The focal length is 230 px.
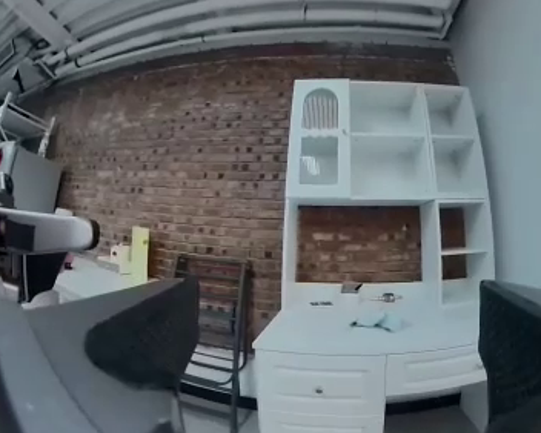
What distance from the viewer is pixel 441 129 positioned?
3.487ft

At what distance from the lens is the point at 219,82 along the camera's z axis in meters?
1.619

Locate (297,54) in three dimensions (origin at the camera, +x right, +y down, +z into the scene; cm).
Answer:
(14.6, -121.1, 147.8)

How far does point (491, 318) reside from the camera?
0.053 meters

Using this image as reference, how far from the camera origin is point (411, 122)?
3.570 feet

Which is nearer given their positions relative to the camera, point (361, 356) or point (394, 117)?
point (361, 356)

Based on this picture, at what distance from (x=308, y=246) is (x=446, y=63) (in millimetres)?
1710

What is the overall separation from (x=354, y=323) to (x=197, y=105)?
1710 millimetres

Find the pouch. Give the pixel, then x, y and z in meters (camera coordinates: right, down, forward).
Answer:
(378, 323), at (0.355, 0.390, 0.734)

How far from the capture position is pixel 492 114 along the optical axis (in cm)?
79.8

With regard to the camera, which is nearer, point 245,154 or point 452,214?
point 452,214

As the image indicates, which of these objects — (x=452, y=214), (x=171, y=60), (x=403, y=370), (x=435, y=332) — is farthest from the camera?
(x=171, y=60)

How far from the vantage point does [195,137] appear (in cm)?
160.7

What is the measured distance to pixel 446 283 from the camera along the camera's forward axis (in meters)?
1.015

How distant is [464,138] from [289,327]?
119.2cm

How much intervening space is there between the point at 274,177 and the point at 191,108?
2.874 feet

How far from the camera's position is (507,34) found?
1.714 ft

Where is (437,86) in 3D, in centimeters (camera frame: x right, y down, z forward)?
(87.3, -68.9, 89.3)
